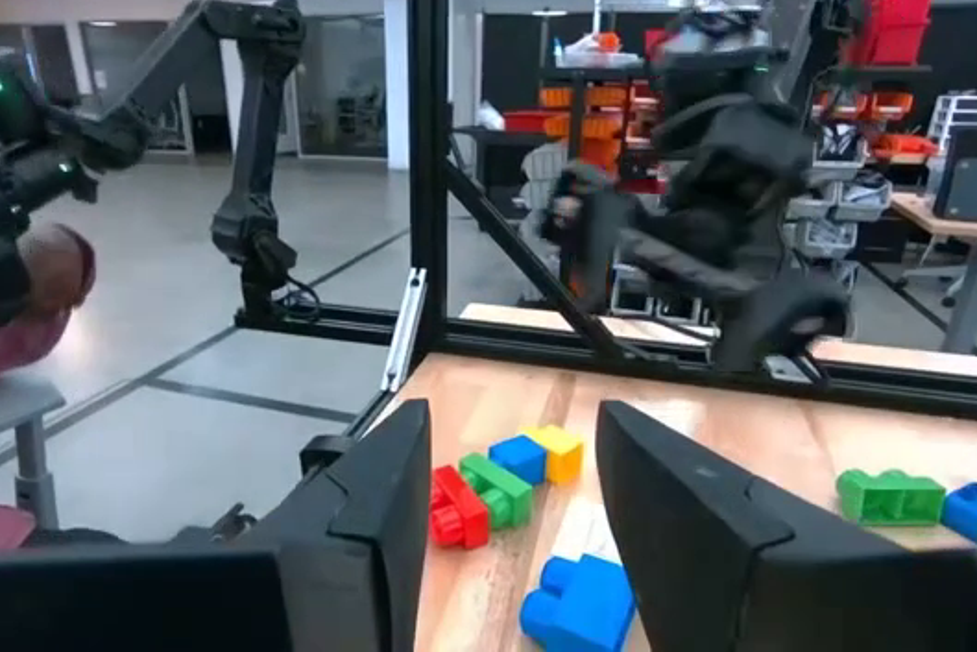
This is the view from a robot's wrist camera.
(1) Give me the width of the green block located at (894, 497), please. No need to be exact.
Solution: 4 cm
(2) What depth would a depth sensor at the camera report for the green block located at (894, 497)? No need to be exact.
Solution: 45 cm
